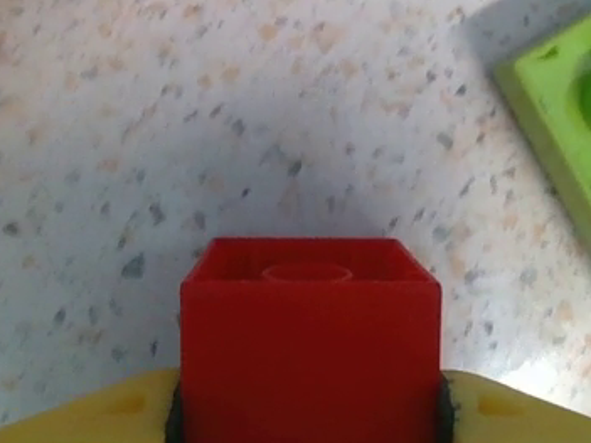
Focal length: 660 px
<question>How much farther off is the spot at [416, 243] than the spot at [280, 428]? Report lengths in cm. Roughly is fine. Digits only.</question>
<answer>3</answer>
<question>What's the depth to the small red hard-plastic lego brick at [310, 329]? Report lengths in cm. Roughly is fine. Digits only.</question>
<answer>8</answer>
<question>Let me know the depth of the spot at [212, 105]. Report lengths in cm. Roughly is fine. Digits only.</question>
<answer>11</answer>
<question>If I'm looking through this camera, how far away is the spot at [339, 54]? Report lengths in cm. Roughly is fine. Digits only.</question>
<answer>11</answer>
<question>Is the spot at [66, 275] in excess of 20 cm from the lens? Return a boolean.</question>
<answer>False</answer>
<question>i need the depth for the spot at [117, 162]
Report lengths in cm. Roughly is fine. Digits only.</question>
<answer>11</answer>
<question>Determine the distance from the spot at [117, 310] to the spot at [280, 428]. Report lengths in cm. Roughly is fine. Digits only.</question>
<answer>4</answer>
